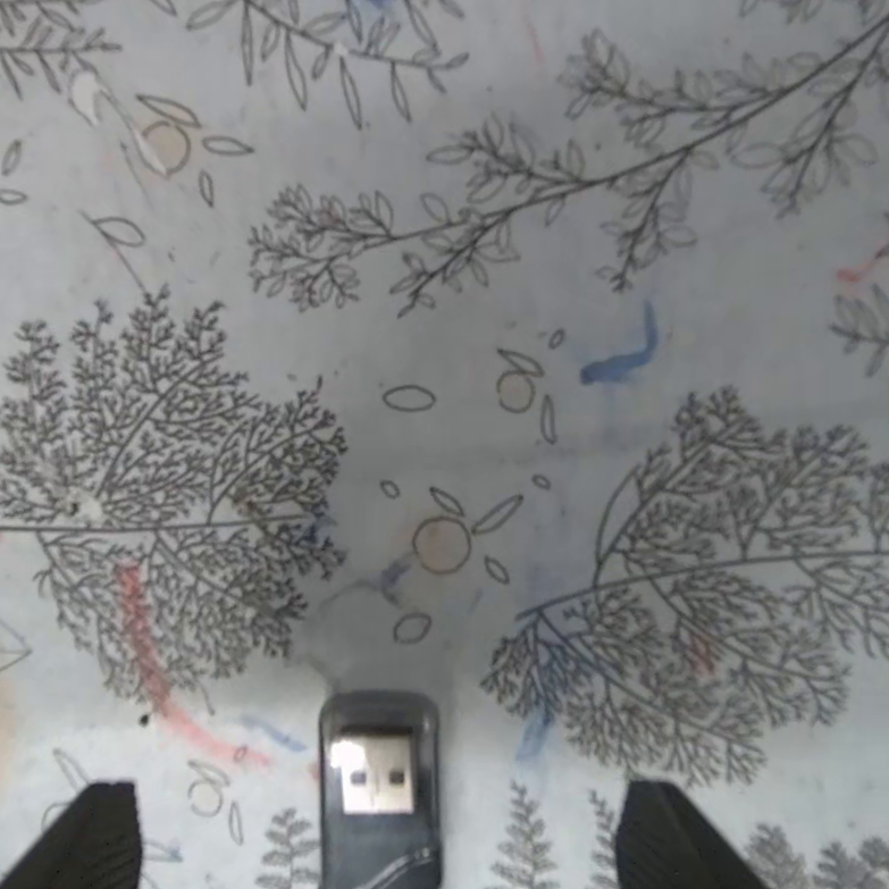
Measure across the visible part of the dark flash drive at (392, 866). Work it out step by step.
Physical span ≈ 1.9 cm
Opposite edges: (323, 866), (441, 867)
Apparent span = √((441 - 323)² + (867 - 866)²) = 118 px
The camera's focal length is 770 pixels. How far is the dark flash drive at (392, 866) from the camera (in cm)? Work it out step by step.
Distance from the camera = focal length × physical span / apparent span = 770 × 1.9 / 118 = 12.4 cm
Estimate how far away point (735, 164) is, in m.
0.113
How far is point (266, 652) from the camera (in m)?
0.126
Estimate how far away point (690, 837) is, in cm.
8.1
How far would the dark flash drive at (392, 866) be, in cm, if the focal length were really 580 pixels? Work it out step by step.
Distance from the camera = focal length × physical span / apparent span = 580 × 1.9 / 118 = 9.3 cm
